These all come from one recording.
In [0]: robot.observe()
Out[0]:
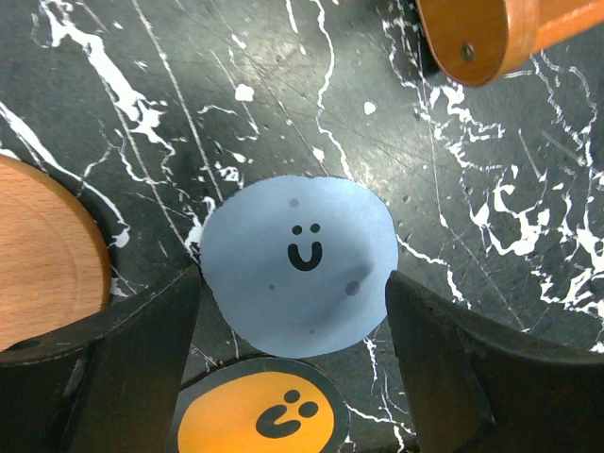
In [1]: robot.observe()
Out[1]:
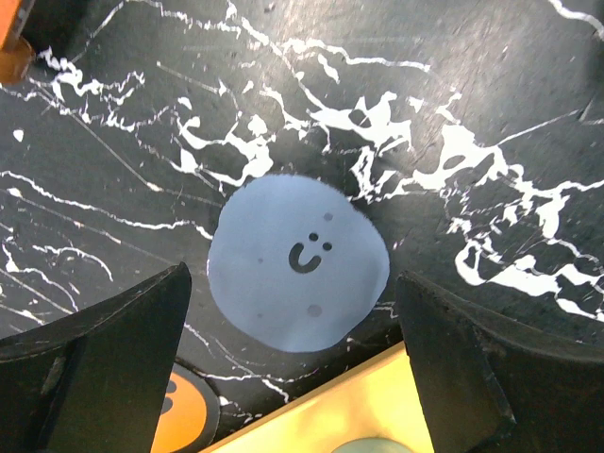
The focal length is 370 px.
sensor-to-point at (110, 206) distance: 17 centimeters.
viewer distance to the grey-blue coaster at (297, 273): 17 centimeters.
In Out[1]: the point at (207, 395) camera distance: 20 centimeters.
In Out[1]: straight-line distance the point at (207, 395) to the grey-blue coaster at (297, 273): 9 centimeters.
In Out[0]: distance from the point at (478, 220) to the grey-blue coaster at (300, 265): 8 centimeters.
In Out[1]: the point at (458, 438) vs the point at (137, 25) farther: The point at (137, 25).
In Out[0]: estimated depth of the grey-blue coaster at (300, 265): 16 centimeters.
